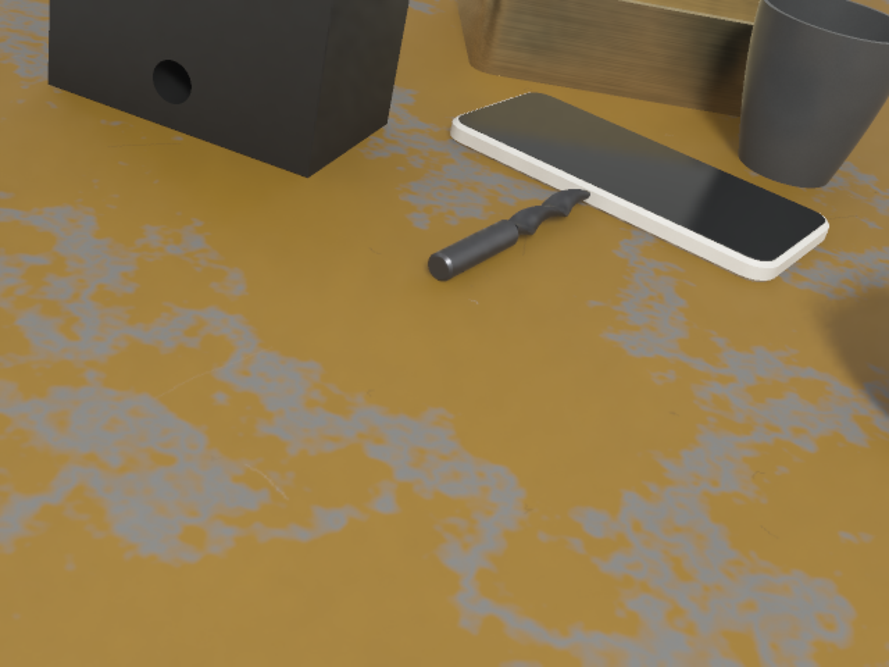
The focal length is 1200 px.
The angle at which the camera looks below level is 31 degrees.
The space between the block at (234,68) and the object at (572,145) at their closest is 2.5 cm.
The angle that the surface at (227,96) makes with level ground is 90 degrees.
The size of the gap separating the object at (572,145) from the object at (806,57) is 2.9 cm.
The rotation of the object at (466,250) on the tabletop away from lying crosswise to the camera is 55 degrees.
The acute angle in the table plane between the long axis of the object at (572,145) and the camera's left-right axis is 37 degrees.
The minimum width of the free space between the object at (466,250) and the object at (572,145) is 0.4 cm.
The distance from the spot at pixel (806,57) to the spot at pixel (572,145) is 9.7 cm.
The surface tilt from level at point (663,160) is 0 degrees.
